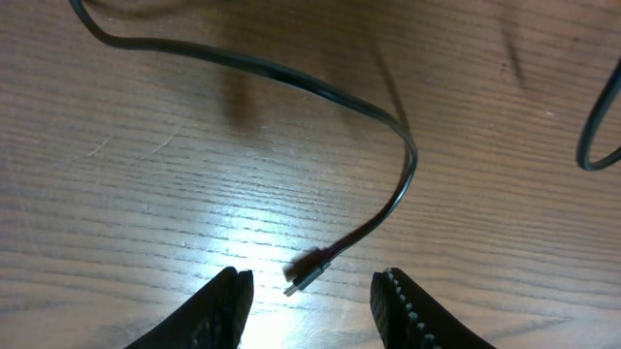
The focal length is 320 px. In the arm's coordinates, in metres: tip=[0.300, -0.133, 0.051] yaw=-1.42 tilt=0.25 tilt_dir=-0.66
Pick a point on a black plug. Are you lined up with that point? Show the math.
Black plug: pixel (309, 266)
Where the gripper would land: (287, 208)
Gap right in the picture ≈ 0.011 m
Gap up in the picture ≈ -0.034 m
Picture right, in the arm's axes = (cos(yaw), sin(yaw)) = (cos(-1.42), sin(-1.42)) = (0.150, -0.989)
Picture up, in the arm's axes = (-sin(yaw), cos(yaw)) = (0.989, 0.150)
Move = gap right · picture right + gap up · picture up = 0.011 · (0.150, -0.989) + (-0.034) · (0.989, 0.150) = (-0.032, -0.016) m
Target = tip + move = (0.300, -0.133) + (-0.032, -0.016) = (0.268, -0.149) m
Length of the move = √((-0.032)² + (-0.016)²) = 0.036 m
Lined up (within 0.02 m)? 0.036 ≥ 0.02, so no
